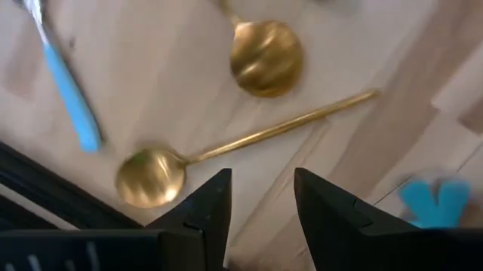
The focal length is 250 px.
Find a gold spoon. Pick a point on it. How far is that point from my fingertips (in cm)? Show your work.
Where the fingertips would meet: pixel (265, 180), depth ≈ 11.0 cm
Gold spoon: pixel (267, 52), depth ≈ 16.1 cm
Ahead = object depth - fingertip depth = 16.1 - 11.0 = 5.1 cm
Right of the fingertips ≈ 0.6 cm
Down from the fingertips ≈ -7.5 cm
Straight-line distance = √(ahead² + right² + down²) = √(5.1² + 0.6² + (-7.5)²) = 9.1 cm
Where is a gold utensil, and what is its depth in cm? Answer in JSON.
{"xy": [152, 172], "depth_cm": 19.2}
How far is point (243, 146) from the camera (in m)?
0.184
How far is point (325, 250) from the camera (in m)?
0.076
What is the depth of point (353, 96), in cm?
16.8
